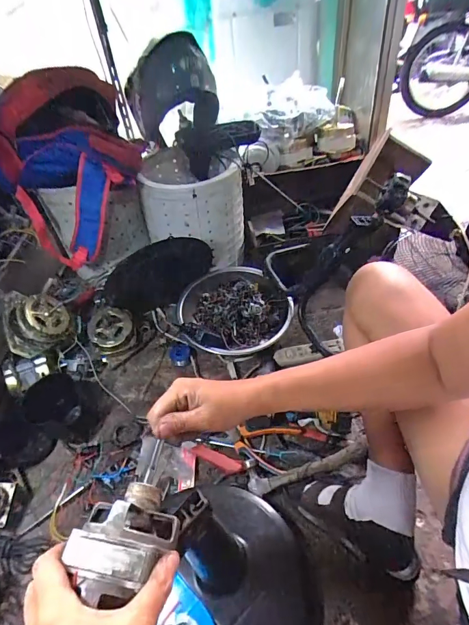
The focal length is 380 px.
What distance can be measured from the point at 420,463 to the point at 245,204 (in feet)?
2.529

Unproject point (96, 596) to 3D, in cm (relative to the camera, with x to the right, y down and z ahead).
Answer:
(-9.8, 20.1, 27.1)

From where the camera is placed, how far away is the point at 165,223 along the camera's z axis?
1002 mm

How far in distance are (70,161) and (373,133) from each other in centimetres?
89.3

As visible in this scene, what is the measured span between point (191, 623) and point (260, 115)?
3.975 feet

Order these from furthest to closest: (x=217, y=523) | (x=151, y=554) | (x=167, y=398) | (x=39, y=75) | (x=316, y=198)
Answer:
(x=316, y=198), (x=39, y=75), (x=217, y=523), (x=167, y=398), (x=151, y=554)

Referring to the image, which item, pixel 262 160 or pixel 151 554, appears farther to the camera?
pixel 262 160

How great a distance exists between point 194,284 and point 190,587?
68.6 cm

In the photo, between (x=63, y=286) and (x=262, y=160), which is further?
(x=262, y=160)

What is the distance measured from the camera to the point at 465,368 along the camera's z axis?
393mm

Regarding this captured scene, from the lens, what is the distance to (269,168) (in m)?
1.180

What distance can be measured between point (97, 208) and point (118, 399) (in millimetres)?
463

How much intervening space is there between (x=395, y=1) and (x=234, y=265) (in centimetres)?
78.2

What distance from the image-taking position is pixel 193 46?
37.37 inches

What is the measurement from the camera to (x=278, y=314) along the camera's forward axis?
0.997m

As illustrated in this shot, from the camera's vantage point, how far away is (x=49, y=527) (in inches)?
28.80

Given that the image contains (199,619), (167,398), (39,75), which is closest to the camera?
(167,398)

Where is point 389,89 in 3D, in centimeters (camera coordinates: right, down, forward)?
(46.3, -66.6, 114.7)

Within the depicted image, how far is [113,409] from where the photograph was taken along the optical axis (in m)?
0.913

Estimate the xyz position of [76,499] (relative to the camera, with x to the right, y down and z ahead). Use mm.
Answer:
(-314, 371, 762)

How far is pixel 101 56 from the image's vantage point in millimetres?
1010

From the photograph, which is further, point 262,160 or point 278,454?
point 262,160

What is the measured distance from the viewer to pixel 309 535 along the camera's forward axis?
67.0cm
